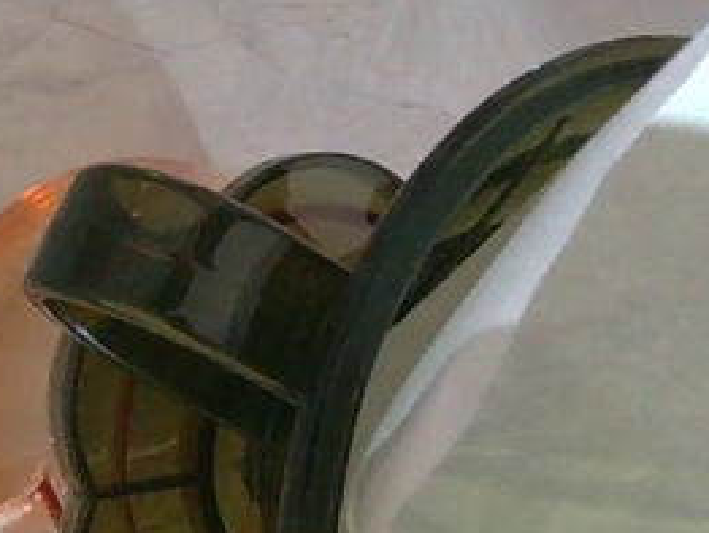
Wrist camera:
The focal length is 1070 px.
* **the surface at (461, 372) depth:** 9 cm
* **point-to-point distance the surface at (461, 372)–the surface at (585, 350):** 6 cm
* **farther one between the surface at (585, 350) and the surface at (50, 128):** the surface at (50, 128)
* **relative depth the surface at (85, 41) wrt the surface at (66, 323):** 14 cm
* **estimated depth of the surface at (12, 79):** 24 cm
